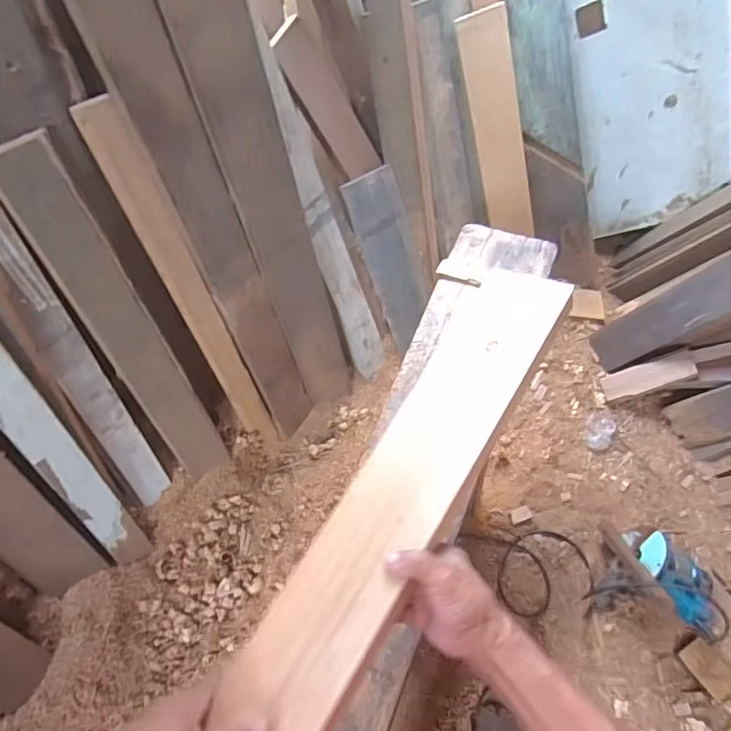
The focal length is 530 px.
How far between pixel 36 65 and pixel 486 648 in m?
0.908

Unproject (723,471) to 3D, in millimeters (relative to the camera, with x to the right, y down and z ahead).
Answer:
(911, 279, 1319)

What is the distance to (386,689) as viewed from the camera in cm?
65.6

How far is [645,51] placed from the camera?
132.0cm

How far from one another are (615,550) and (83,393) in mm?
1179

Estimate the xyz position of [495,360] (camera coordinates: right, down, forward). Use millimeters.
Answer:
(147, 0, 607)

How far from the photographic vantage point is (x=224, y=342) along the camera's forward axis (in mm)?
1118

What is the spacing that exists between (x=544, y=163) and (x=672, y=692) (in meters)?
1.310

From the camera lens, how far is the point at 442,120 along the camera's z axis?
1.253 m

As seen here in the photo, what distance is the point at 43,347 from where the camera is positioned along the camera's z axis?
0.882 meters

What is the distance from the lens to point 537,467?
1389mm

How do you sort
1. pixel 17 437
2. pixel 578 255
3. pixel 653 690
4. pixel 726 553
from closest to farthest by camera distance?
pixel 17 437, pixel 653 690, pixel 726 553, pixel 578 255

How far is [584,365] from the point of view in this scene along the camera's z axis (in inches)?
58.77

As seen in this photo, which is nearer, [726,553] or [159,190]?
[159,190]

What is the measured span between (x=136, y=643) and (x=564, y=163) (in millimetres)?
1470

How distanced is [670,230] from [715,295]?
15.03 inches

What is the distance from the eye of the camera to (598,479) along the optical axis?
1.380 meters

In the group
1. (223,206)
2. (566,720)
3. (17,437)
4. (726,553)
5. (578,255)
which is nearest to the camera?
(566,720)

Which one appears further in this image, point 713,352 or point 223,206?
point 713,352

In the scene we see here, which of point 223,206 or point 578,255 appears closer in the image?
point 223,206

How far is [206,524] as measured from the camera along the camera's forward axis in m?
1.159

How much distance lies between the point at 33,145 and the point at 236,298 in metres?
0.399

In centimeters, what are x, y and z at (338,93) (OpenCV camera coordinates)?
(-5.8, -56.8, 123.7)
